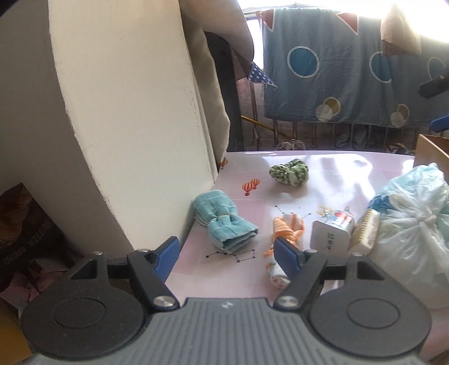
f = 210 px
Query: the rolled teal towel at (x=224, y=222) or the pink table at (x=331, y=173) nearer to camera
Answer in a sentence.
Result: The rolled teal towel sits closer.
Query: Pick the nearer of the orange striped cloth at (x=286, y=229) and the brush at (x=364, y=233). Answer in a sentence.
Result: That's the brush.
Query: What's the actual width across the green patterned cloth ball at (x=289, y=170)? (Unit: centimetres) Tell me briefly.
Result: About 7.9 cm across.
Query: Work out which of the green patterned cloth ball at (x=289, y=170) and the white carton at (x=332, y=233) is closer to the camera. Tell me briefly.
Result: Looks like the white carton.
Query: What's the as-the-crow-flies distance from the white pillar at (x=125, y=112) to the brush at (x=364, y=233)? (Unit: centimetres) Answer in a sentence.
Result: They're about 35.7 cm apart.
